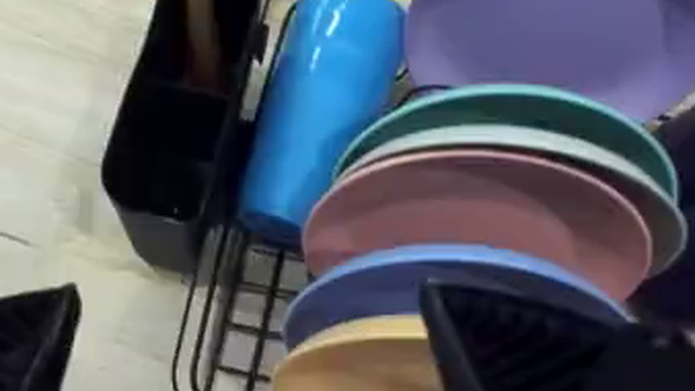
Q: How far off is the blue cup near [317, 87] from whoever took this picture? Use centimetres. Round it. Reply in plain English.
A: In this image, the depth of the blue cup near [317, 87] is roughly 44 centimetres.
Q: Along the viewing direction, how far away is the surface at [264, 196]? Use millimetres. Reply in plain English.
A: The camera is separated from the surface at [264, 196] by 422 millimetres.
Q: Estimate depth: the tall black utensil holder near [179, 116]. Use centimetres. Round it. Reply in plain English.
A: The tall black utensil holder near [179, 116] appears at a camera distance of 42 centimetres.
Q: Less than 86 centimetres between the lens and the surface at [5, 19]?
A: yes
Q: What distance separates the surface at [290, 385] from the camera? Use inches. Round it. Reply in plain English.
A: The range from the camera to the surface at [290, 385] is 16 inches.
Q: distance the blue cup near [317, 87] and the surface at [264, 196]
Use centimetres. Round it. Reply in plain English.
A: The blue cup near [317, 87] and the surface at [264, 196] sit about 7 centimetres from each other.
